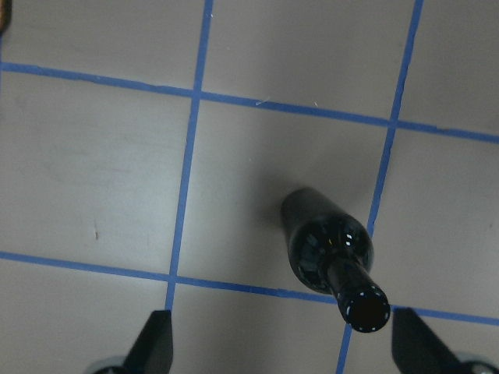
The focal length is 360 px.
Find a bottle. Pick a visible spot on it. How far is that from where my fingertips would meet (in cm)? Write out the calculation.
Where the fingertips would meet: pixel (279, 317), depth ≈ 16.0 cm
Bottle: pixel (330, 245), depth ≈ 28.8 cm
Ahead = object depth - fingertip depth = 28.8 - 16.0 = 12.8 cm
Right of the fingertips ≈ 5.0 cm
Down from the fingertips ≈ -1.1 cm
Straight-line distance = √(ahead² + right² + down²) = √(12.8² + 5.0² + (-1.1)²) = 13.8 cm
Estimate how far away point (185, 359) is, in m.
0.490
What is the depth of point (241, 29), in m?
0.423
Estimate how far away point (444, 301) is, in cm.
47.9
